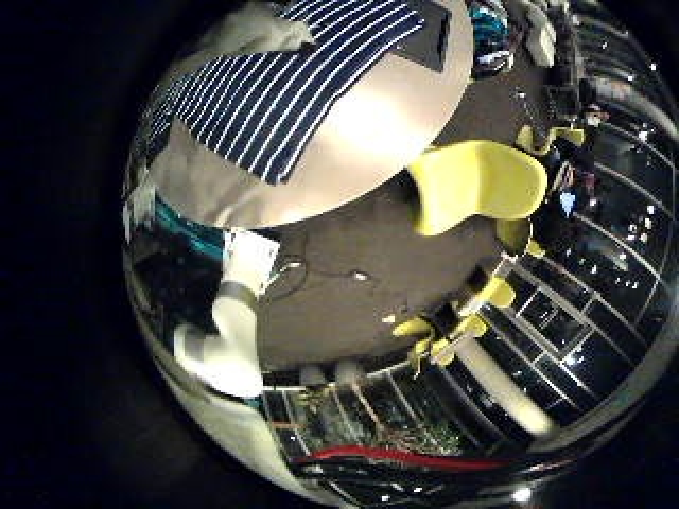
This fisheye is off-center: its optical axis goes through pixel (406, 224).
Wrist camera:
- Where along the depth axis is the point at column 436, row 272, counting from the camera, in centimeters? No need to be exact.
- 200 centimeters.
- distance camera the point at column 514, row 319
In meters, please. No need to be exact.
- The point at column 514, row 319 sits about 2.60 meters away.
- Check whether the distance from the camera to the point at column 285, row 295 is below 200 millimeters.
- no
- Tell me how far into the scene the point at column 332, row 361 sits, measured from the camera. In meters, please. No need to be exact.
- The point at column 332, row 361 sits about 1.94 meters away.
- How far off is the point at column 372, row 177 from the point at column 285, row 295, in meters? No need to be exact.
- Roughly 0.50 meters in a straight line.
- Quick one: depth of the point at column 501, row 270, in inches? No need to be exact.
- Its depth is about 121 inches.
